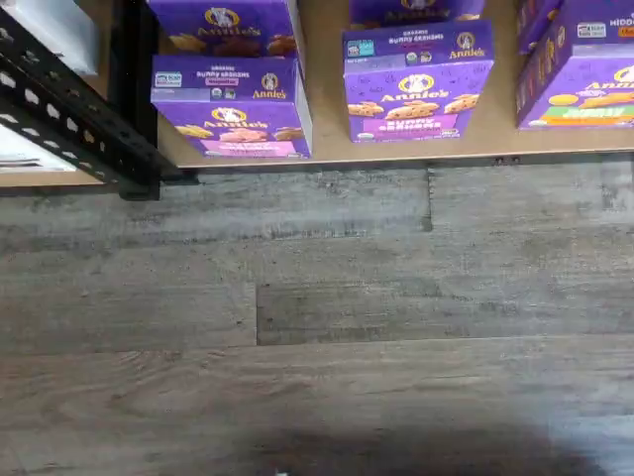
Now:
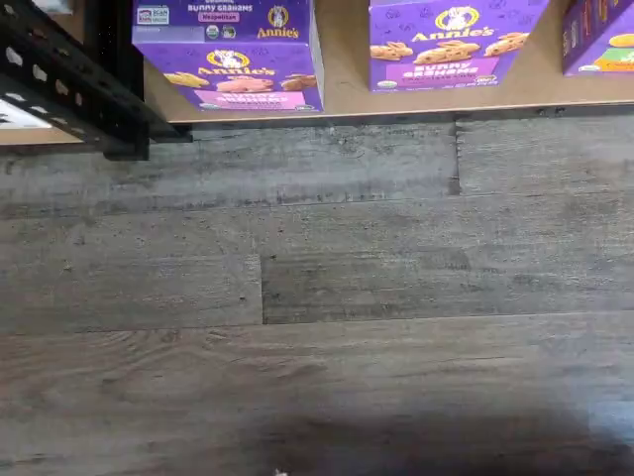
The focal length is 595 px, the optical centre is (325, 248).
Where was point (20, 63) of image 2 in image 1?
[57, 116]
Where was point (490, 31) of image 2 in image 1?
[446, 93]
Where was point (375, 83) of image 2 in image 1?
[356, 135]
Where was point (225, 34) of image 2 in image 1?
[226, 95]
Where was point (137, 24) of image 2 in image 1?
[155, 86]
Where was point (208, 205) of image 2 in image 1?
[210, 240]
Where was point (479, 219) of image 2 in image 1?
[449, 253]
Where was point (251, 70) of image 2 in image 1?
[248, 124]
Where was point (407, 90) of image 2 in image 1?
[383, 141]
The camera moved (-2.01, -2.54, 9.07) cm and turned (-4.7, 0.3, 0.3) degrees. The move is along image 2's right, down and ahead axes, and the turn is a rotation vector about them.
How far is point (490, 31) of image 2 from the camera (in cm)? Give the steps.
Match in image 1: (446, 93)
Lens distortion: small
Corrected for the turn = (446, 93) rotated by (4.7, -0.3, -0.3) degrees = (445, 39)
Disparity in x = 445 - 490 = -45 px
Pixels from centre = 445 - 325 = 120 px
Depth = (focal length × move right - pixels from centre × move ahead) / disparity = (595 × (-2.01) - 120 × 9.07) / (-45) = (-1195.95 - 1088.4) / (-45) = -2284.35 / (-45) = 50.8 cm
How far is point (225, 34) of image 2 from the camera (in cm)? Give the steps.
Match in image 1: (226, 95)
Lens distortion: small
Corrected for the turn = (226, 95) rotated by (4.7, -0.3, -0.3) degrees = (219, 42)
Disparity in y = 42 - 34 = 8 px, too small to triangulate
Depth ≈ 45.7 cm
